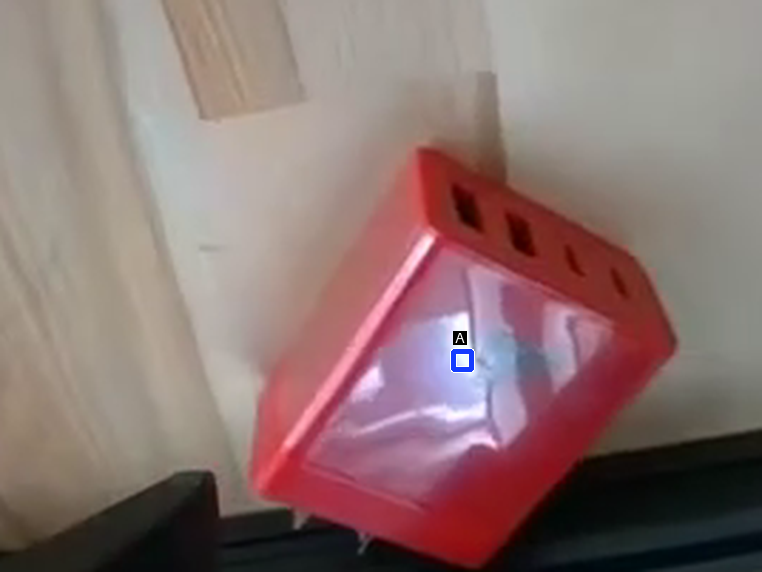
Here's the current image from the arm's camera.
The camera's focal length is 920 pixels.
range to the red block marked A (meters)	0.134
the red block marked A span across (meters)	0.048
